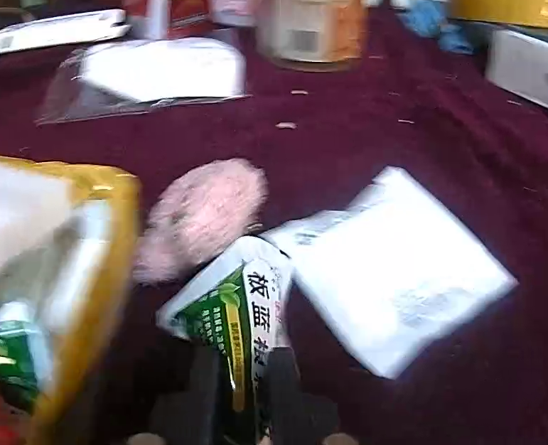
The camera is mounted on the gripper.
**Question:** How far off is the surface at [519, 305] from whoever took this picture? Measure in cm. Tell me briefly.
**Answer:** Approximately 16.3 centimetres.

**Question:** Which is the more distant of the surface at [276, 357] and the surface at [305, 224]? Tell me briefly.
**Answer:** The surface at [305, 224], it's more distant.

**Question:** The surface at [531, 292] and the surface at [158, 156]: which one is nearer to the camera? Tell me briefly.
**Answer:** It looks like the surface at [531, 292] is nearer.

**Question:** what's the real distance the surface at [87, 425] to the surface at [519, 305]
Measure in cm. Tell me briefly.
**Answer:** Looks like 17.1 centimetres.

